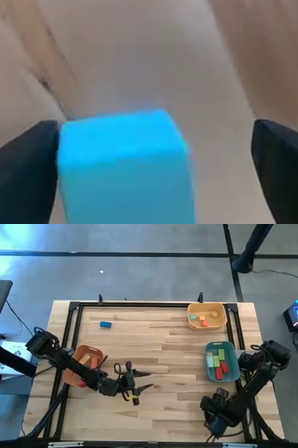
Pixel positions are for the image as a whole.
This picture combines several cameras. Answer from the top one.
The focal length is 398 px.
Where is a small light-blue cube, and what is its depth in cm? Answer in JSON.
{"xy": [126, 183], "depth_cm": 9.0}
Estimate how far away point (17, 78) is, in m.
0.12
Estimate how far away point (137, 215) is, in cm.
9.3
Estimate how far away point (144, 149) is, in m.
0.09
